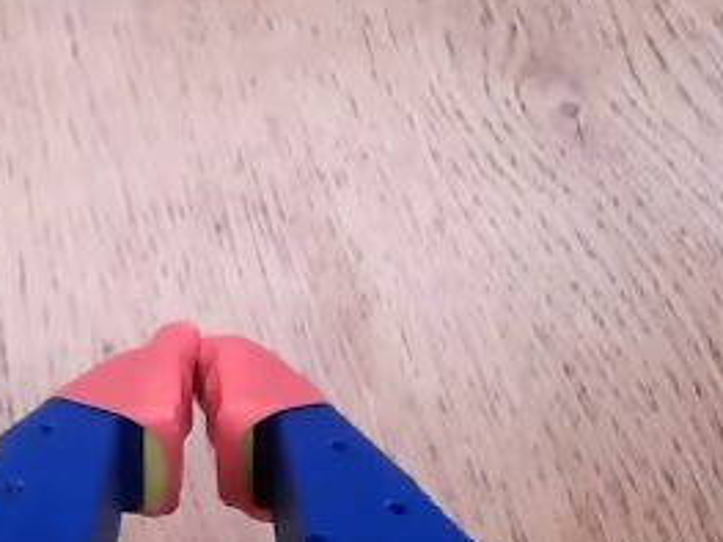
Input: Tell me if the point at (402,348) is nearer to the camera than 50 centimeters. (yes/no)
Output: yes
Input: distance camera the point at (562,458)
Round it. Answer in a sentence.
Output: Seen from the camera, the point at (562,458) lies at a depth of 26 centimeters.
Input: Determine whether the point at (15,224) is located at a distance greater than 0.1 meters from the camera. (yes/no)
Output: yes
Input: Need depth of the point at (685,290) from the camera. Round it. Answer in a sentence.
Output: Seen from the camera, the point at (685,290) lies at a depth of 28 centimeters.
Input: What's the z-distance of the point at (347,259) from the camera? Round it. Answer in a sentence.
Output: The point at (347,259) sits 28 centimeters from the camera.
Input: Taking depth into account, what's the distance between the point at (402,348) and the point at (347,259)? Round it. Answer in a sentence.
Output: The segment joining the point at (402,348) and the point at (347,259) has a length of 2 centimeters.
